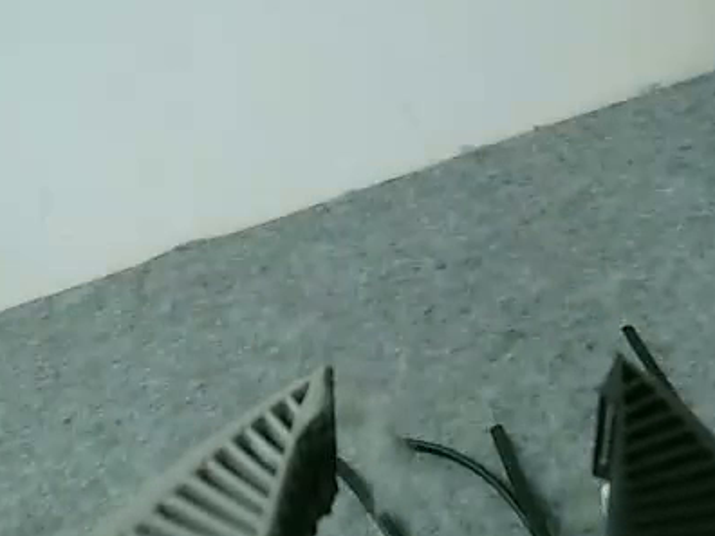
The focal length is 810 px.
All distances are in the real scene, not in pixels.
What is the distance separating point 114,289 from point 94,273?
0.02 metres

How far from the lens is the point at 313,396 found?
11.9 cm

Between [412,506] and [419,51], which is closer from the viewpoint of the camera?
[412,506]

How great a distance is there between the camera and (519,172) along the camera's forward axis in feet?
1.49

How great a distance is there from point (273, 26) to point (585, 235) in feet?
0.64

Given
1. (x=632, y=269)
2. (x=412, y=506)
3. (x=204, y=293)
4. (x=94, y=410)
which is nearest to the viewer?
(x=412, y=506)

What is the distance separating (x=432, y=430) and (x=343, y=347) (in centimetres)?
7.4

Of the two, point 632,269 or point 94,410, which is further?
point 94,410

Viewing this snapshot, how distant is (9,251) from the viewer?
1.639 feet

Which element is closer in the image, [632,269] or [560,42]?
[632,269]

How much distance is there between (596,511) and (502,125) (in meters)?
0.26

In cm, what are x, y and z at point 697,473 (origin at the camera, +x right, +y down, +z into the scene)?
(4.1, 2.5, 9.7)

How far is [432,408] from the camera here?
1.137 ft

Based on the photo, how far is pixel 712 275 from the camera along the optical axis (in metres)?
0.35

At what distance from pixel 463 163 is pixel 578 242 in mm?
110

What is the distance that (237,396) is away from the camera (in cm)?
39.5

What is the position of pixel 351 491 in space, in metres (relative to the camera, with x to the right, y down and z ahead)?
(-0.002, 0.089, 0.329)

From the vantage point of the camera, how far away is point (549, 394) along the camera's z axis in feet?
1.08

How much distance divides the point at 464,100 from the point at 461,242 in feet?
0.30

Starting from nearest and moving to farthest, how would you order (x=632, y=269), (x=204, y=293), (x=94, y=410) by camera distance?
(x=632, y=269) → (x=94, y=410) → (x=204, y=293)

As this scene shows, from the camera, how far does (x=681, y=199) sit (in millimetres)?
391

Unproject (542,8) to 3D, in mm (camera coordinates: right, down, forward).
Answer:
(100, -141, 433)

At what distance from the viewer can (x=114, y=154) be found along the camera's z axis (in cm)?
46.7
